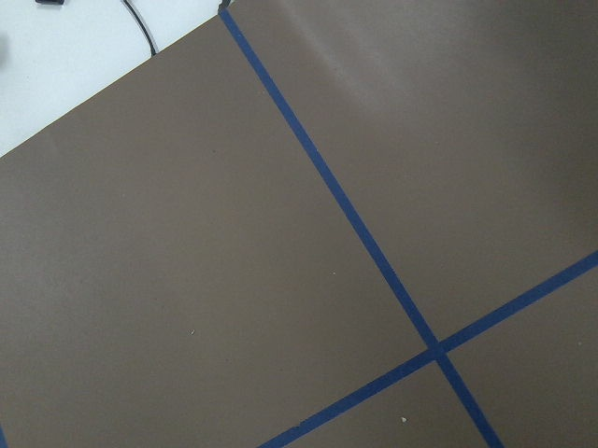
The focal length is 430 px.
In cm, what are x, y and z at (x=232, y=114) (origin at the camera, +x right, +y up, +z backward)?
(-6.8, 11.3, -44.0)

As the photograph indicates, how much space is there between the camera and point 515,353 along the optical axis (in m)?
0.353

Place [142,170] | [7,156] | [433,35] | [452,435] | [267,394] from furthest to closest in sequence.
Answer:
[7,156] > [142,170] > [433,35] > [267,394] > [452,435]

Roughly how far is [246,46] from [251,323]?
28.2 cm

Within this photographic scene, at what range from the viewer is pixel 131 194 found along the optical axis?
0.445m

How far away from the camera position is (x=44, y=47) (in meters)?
0.636

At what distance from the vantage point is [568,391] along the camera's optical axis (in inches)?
13.43

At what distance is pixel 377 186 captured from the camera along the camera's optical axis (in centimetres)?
39.9

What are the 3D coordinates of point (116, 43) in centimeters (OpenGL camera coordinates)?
(-25.8, 25.8, -61.2)

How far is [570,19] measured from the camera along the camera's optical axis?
394 mm

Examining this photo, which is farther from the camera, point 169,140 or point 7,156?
point 7,156

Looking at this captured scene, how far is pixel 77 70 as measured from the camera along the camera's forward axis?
0.616m

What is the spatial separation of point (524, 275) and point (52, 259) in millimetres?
452

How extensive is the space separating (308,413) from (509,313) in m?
0.190

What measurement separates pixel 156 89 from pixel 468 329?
0.387 meters

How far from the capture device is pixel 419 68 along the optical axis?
1.353 feet

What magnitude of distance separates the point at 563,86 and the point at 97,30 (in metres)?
0.598

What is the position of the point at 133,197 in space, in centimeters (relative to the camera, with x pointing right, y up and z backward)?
(-17.0, 2.9, -44.4)

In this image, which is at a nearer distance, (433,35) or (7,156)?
(433,35)

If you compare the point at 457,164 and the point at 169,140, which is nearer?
the point at 457,164

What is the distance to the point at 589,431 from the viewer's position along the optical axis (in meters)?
0.334

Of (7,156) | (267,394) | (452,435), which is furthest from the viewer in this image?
(7,156)
